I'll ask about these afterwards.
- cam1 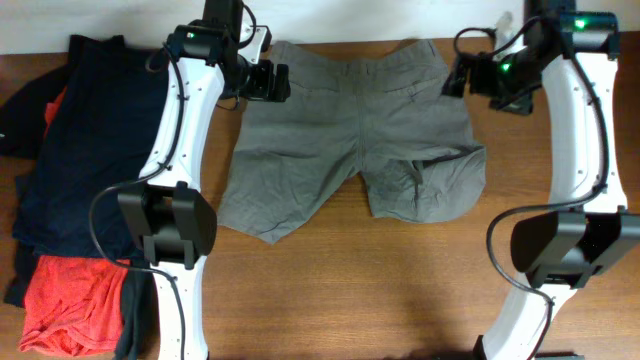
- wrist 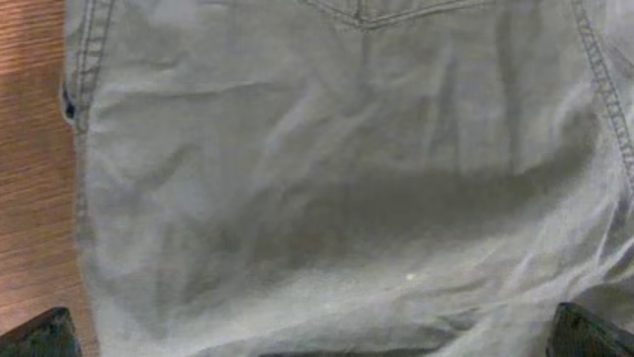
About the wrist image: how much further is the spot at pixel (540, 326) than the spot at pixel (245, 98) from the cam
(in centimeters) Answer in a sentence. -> The spot at pixel (540, 326) sits 5.1 cm further back.
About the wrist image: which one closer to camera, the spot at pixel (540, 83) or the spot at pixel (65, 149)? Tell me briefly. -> The spot at pixel (65, 149), by the look of it.
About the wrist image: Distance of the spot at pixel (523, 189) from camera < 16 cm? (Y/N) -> N.
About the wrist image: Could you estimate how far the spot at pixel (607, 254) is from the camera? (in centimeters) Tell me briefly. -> Depth: 29.6 cm.
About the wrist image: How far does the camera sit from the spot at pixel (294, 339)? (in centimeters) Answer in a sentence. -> It's about 24.7 cm away.
